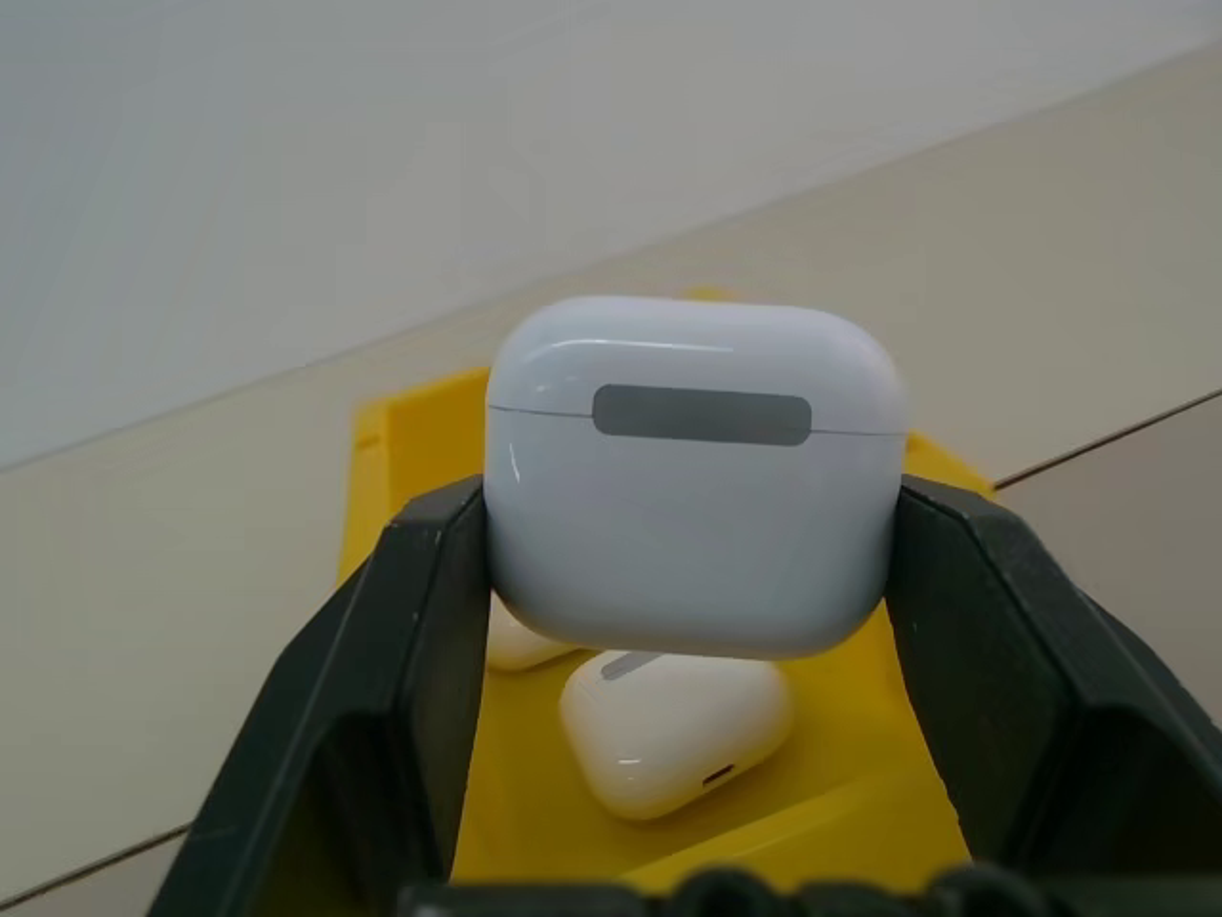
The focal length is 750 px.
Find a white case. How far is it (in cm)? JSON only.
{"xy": [692, 469], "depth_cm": 8.5}
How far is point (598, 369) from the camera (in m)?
0.08
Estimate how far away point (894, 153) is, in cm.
54.6
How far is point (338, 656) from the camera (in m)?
0.06
